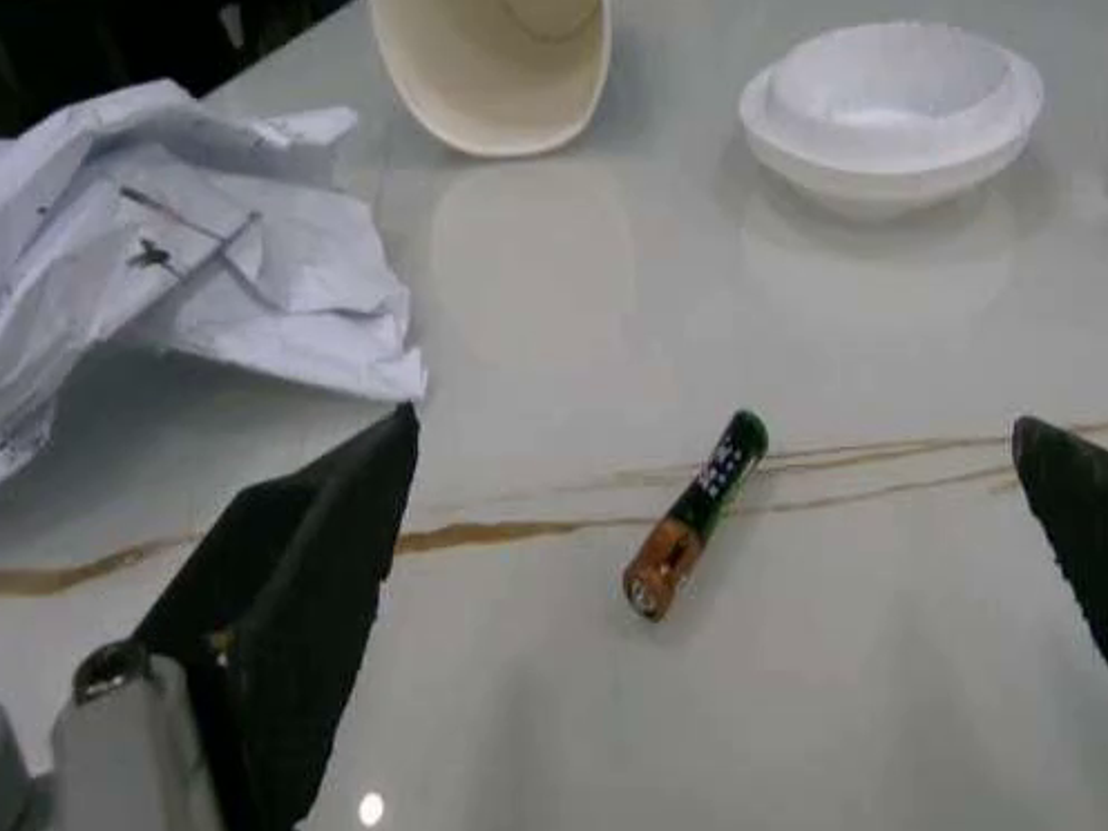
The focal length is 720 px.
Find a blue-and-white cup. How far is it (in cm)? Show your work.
Position in the image: (499, 7)
Edges: (371, 21), (610, 21)
Apparent span = 610 − 371 = 239 px
Physical span ≈ 9.0 cm
Distance from the camera = focal length × physical span ÷ apparent span = 720 × 9.0 ÷ 239 = 27.1 cm
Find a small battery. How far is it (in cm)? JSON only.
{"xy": [693, 517], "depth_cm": 14.8}
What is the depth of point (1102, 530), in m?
0.096
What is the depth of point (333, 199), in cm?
22.6
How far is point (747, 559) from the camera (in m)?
0.151
